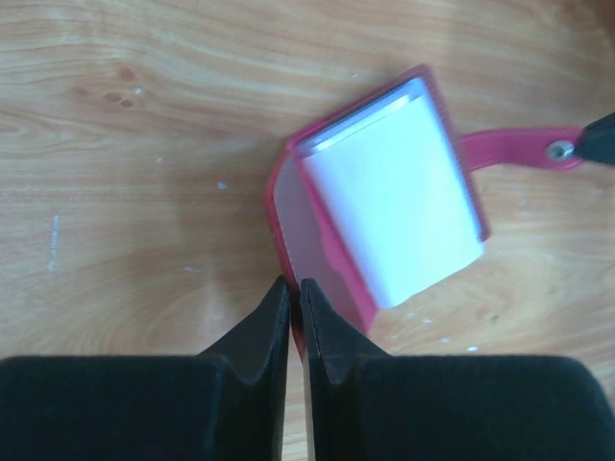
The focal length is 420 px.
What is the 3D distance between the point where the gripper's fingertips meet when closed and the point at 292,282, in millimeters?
7

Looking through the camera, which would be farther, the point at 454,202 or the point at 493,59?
the point at 493,59

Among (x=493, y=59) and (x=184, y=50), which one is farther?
(x=493, y=59)

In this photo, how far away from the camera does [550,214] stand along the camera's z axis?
0.29 meters

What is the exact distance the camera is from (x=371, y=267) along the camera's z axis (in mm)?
204

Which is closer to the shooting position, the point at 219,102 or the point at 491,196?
the point at 219,102

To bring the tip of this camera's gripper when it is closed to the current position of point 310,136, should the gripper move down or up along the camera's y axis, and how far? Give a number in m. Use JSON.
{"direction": "up", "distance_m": 0.064}

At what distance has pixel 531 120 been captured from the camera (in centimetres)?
27.4

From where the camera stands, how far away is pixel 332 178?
0.19 m

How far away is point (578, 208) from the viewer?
30.6 centimetres

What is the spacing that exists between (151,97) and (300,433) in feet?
0.59

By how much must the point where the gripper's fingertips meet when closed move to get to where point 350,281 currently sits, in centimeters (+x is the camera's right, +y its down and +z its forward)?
(2.4, 0.5, 5.1)

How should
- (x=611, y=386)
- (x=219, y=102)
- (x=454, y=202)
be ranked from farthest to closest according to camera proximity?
(x=611, y=386)
(x=454, y=202)
(x=219, y=102)

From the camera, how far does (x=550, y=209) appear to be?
29.2 centimetres

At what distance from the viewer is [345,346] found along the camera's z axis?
8.6 centimetres

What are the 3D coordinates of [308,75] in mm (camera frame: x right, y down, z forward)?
(1, -75, 200)

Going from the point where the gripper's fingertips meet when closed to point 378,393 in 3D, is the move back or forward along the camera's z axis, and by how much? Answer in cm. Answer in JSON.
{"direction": "back", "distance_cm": 11.7}

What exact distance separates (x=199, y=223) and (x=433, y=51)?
6.32 inches

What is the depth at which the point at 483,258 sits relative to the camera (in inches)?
10.48

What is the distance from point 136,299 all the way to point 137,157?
0.06m

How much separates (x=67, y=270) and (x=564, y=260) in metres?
0.32

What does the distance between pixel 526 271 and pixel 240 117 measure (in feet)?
0.72

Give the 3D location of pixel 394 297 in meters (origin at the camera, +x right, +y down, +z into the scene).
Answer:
(0.044, 0.034, 0.209)

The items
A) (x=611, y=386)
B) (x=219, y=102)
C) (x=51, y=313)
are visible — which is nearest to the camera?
(x=51, y=313)

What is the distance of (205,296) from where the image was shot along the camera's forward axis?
18.8 centimetres

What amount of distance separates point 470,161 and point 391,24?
0.08 metres

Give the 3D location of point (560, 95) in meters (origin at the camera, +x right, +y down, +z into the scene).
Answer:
(0.173, -0.092, 0.285)
